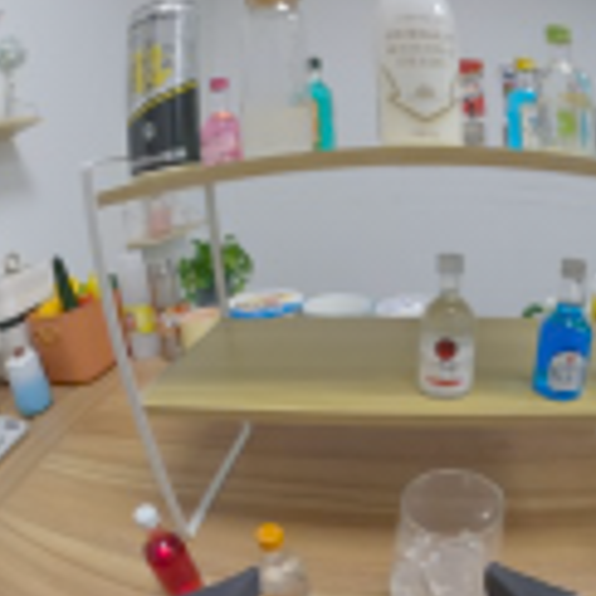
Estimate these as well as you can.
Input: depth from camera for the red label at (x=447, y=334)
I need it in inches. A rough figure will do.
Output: 10 inches
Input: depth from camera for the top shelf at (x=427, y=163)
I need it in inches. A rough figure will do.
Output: 9 inches
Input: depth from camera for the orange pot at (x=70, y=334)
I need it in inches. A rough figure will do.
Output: 28 inches
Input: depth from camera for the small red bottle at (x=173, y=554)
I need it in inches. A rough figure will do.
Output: 11 inches
